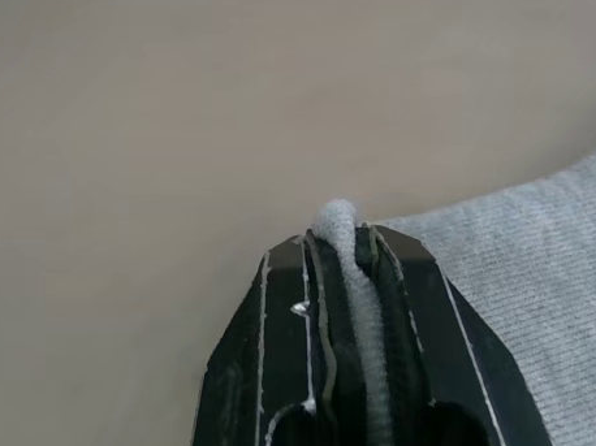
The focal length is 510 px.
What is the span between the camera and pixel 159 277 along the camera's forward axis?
0.299ft

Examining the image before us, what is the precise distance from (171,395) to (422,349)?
42mm

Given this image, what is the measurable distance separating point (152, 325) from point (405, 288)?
0.043 m

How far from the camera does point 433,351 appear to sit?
0.064 m

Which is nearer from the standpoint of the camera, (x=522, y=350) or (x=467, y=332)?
(x=467, y=332)

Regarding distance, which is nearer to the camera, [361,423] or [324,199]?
[361,423]

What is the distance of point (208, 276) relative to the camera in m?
0.091

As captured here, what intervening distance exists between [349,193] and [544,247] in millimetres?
39

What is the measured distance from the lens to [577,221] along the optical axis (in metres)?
0.101

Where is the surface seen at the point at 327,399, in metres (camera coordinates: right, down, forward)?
(0.003, 0.021, 0.062)

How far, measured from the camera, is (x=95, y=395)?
83 millimetres

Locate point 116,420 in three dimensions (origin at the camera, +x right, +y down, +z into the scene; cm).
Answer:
(-2.9, 3.1, 8.2)

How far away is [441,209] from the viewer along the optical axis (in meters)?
0.097

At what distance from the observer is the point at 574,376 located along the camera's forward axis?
0.088m

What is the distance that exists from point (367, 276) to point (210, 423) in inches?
1.35

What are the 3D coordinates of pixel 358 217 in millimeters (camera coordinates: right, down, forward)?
(11, -1, 95)

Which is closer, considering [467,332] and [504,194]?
[467,332]

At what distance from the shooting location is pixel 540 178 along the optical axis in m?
0.101

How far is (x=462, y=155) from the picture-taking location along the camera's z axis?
3.92 inches
